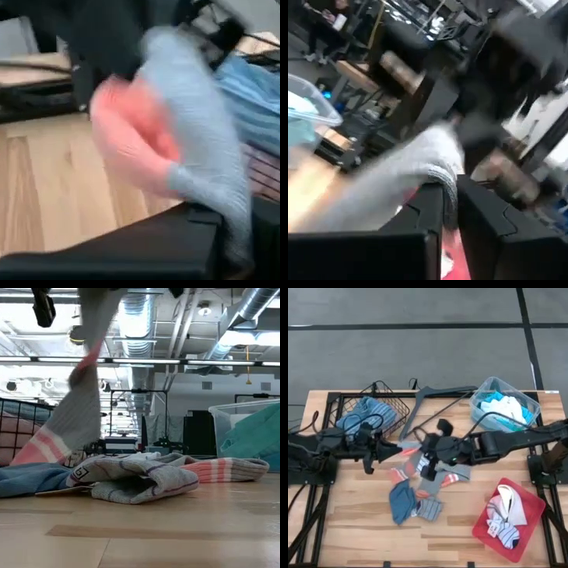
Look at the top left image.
> checking depth order, the sock seen at <224, 200> or the surface at <247, 130> nearer the camera? Tell me briefly.
The sock seen at <224, 200>.
> checking depth order, the surface at <238, 174> or the surface at <244, 1> nearer the camera? Tell me briefly.
The surface at <238, 174>.
> checking depth order, the surface at <252, 181> or the surface at <196, 148> nearer the camera? Tell me briefly.
The surface at <196, 148>.
> checking depth order, the surface at <10, 107> or the surface at <105, 187> nearer the camera? Tell me briefly.
The surface at <105, 187>.
